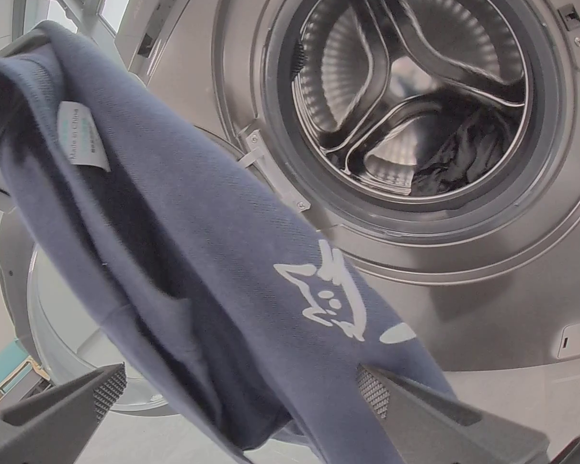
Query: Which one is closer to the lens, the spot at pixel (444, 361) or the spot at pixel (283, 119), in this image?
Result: The spot at pixel (283, 119).
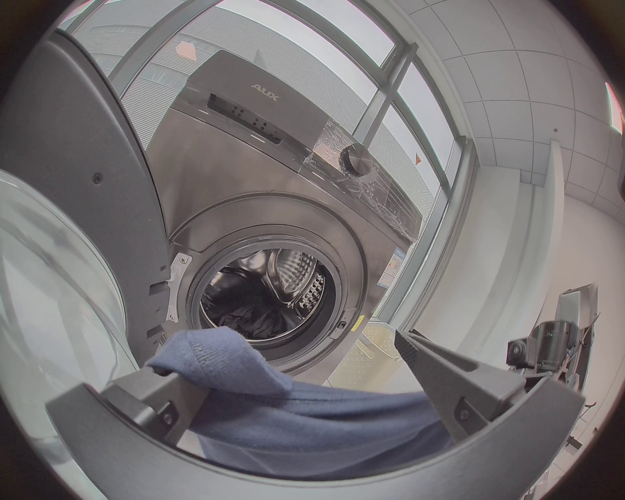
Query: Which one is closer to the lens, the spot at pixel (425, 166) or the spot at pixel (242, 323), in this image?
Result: The spot at pixel (242, 323).
